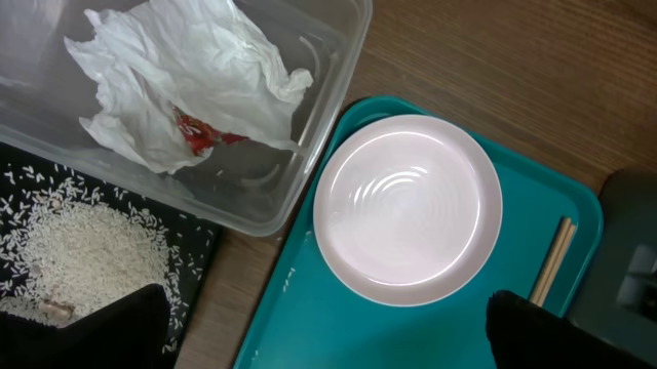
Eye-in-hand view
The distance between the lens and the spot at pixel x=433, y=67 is 0.333m.
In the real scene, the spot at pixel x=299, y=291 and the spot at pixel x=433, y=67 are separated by 0.264m, point to point.
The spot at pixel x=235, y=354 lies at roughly 0.340m from the camera.
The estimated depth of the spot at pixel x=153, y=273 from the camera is 0.319m.
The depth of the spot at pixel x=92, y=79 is 0.287m.
